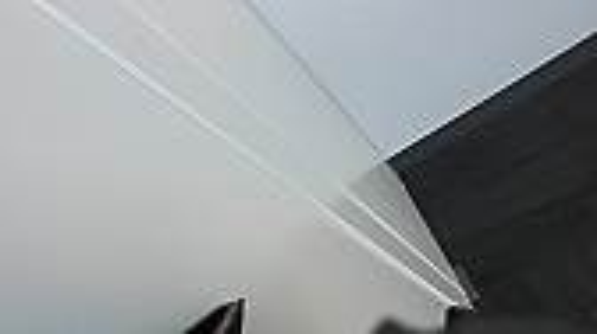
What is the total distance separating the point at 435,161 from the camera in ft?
3.87

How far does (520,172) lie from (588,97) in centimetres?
30.7

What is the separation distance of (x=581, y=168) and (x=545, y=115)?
0.22 meters

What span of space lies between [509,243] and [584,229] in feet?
0.56

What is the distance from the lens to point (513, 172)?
0.99 metres

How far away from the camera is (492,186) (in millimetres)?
1010

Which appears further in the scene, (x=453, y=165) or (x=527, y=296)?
(x=453, y=165)

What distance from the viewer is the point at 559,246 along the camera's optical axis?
82.9 cm

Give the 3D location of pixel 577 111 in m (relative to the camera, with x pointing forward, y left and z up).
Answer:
(0.958, -0.896, 0.181)

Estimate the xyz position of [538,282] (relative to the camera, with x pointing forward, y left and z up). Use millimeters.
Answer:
(822, -663, -301)

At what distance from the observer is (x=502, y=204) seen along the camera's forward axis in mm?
965

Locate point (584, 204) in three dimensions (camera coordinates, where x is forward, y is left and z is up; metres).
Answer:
(0.839, -0.803, -0.094)

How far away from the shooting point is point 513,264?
0.88 meters

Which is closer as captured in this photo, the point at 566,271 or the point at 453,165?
the point at 566,271

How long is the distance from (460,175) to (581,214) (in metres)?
0.34

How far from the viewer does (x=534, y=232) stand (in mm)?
878

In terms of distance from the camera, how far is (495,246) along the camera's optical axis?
0.92 meters

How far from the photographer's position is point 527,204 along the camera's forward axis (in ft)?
3.03

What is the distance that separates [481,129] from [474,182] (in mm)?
218

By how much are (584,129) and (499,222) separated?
0.37 m
